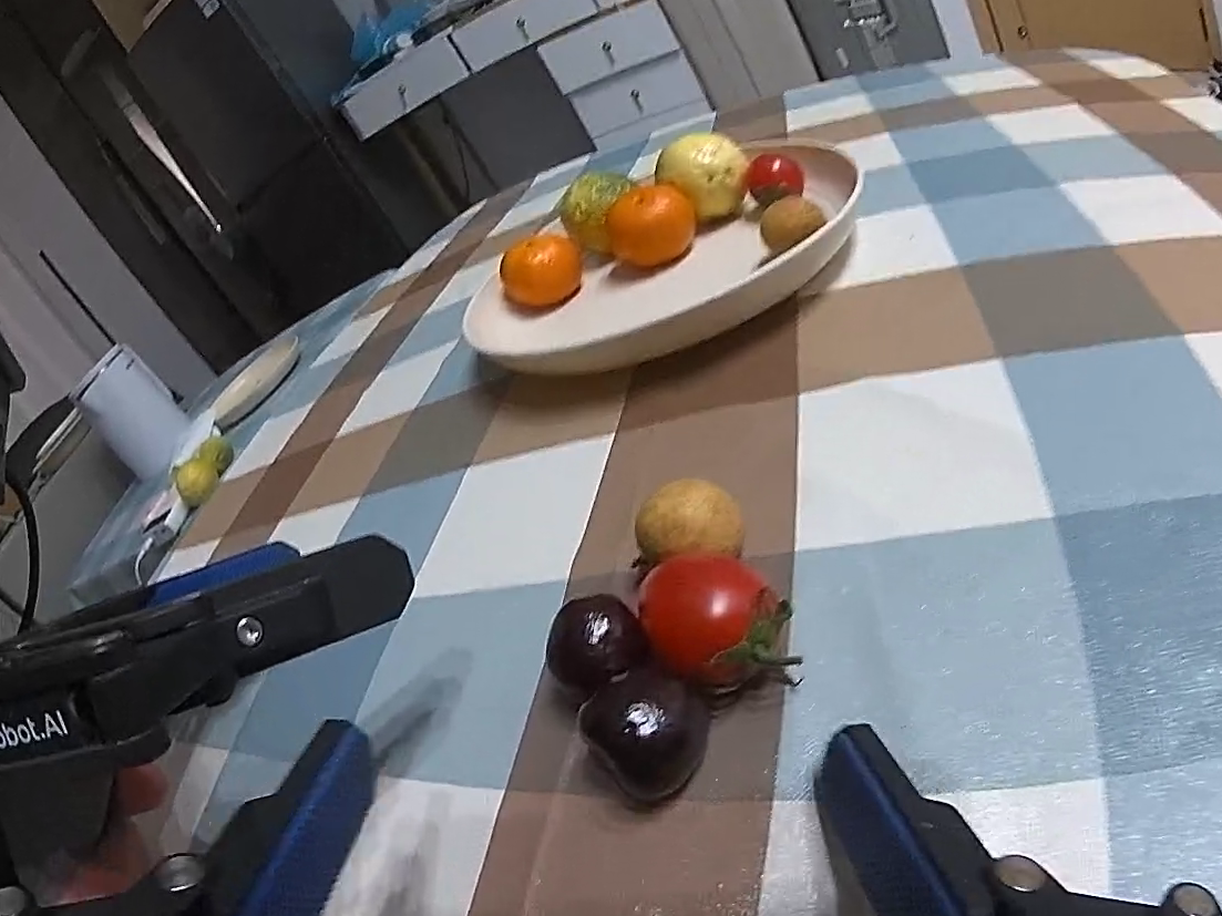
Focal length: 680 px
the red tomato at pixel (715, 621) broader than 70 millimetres No.
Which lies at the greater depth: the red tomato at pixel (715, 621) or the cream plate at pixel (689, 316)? cream plate
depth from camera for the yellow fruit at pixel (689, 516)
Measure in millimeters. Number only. 167
